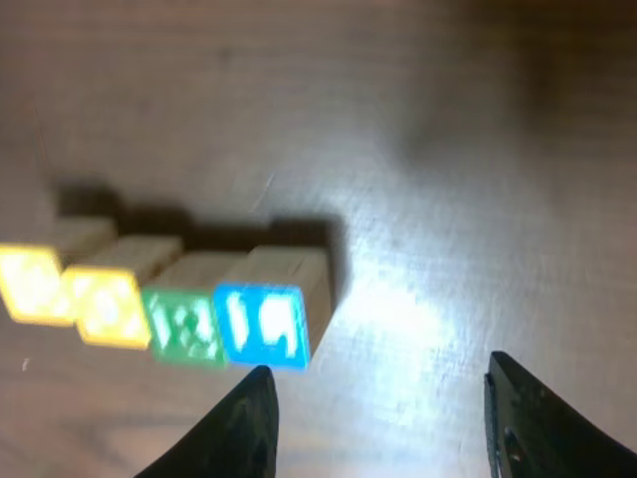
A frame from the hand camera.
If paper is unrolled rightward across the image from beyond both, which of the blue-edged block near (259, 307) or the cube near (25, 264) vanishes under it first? the cube
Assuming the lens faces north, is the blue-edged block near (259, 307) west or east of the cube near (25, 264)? east
